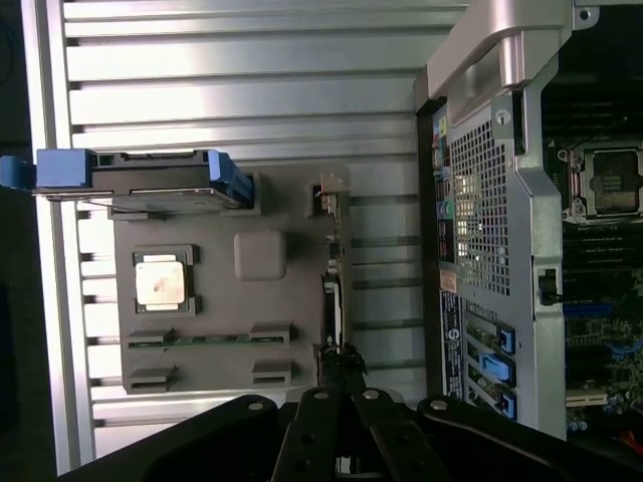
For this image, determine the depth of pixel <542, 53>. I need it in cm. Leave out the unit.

20.9

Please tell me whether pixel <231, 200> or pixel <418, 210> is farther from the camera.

pixel <418, 210>

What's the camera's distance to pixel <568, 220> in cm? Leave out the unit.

36.1

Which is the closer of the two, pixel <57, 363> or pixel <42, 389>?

pixel <57, 363>

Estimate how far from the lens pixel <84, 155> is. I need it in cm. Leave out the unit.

21.1

